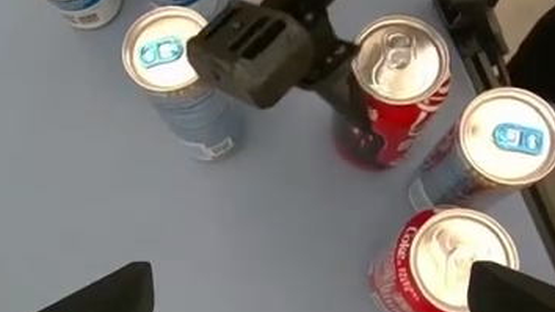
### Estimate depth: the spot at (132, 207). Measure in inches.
15.5 inches

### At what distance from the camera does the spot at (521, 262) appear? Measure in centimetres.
37.1 centimetres

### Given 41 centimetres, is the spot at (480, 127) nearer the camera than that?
Yes

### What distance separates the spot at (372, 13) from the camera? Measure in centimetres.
43.6 centimetres

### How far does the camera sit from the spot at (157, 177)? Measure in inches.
15.7 inches

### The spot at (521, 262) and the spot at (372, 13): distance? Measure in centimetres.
23.0 centimetres

